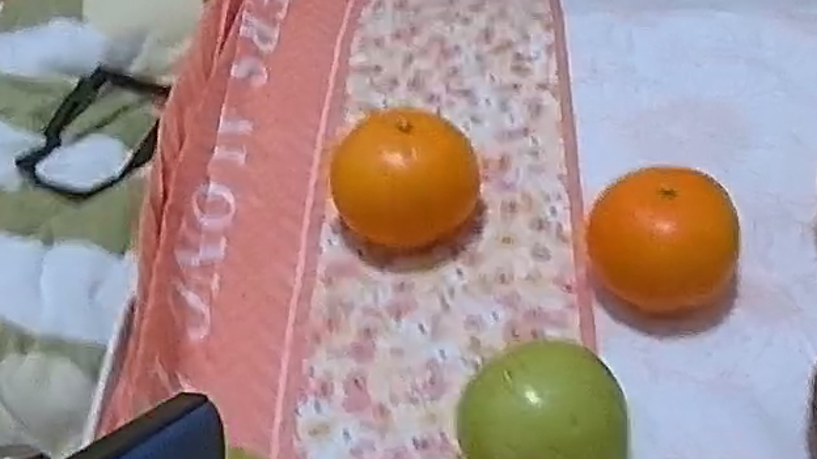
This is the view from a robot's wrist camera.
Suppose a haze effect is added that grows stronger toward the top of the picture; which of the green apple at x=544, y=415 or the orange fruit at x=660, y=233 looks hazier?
the orange fruit

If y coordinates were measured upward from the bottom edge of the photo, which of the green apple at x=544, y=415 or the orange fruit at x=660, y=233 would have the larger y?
the orange fruit

